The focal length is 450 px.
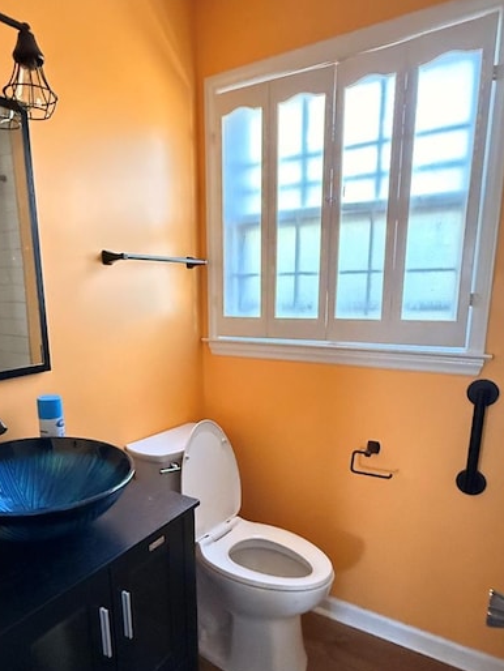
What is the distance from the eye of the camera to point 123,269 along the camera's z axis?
64.2 inches

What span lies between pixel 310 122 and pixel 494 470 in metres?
1.42

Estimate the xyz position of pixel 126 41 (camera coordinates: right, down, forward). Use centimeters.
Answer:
(-45, -101, 166)

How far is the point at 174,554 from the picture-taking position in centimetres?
110

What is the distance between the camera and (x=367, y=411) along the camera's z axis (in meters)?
1.74

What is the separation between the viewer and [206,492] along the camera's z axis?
5.51ft

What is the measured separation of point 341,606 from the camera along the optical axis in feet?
6.00

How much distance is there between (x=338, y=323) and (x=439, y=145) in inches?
25.8

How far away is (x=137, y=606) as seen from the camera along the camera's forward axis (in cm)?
99

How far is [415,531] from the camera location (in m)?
1.68

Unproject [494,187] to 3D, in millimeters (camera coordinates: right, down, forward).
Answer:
(739, -442, 1530)

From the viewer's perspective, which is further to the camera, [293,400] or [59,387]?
[293,400]

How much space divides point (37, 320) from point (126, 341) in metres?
0.38

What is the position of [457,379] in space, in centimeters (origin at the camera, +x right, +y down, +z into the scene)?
(69, 16, 160)

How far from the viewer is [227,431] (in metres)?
2.06

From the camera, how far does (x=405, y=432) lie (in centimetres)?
169

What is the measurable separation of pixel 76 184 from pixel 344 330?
1.08 meters

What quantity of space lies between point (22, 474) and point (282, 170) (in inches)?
57.3

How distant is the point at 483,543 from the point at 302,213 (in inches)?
54.4

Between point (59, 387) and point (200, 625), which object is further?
point (200, 625)

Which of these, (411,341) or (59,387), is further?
(411,341)
